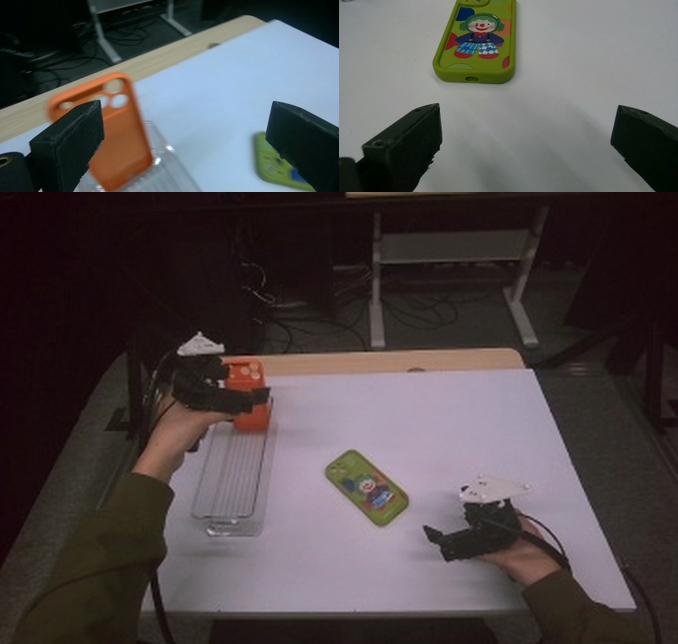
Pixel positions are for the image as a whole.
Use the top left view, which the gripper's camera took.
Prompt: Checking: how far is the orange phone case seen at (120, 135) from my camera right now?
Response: 0.203 m

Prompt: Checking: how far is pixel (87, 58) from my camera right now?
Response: 1.427 m

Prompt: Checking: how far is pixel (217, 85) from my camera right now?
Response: 0.360 m

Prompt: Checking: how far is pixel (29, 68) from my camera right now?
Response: 1.282 m

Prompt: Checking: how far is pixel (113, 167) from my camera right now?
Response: 0.216 m

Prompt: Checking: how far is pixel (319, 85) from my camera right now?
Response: 0.369 m

